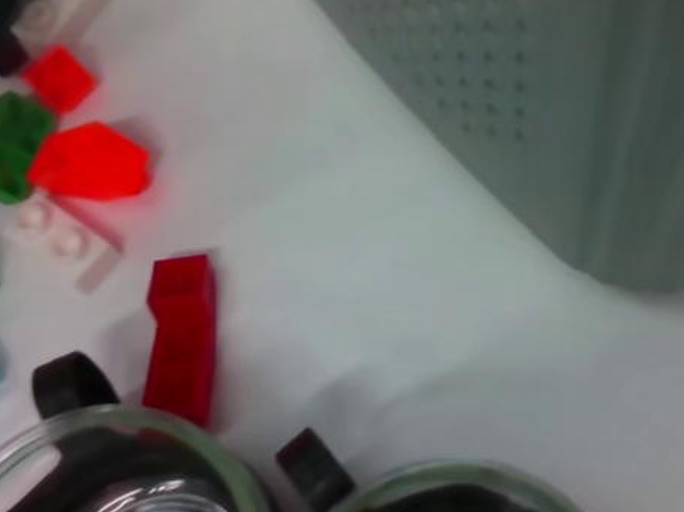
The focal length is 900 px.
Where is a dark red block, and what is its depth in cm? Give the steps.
Position in the image: (181, 336)
Opposite edges: (154, 338), (215, 341)
Span in the image = √((215 - 154)² + (341 - 338)²) = 61 px
True span ≈ 1.7 cm
Distance from the camera = focal length · true span / span in the image = 900 · 1.7 / 61 = 25.1 cm
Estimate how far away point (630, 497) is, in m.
0.234
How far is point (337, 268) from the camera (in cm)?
26.8
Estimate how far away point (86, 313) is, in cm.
26.9
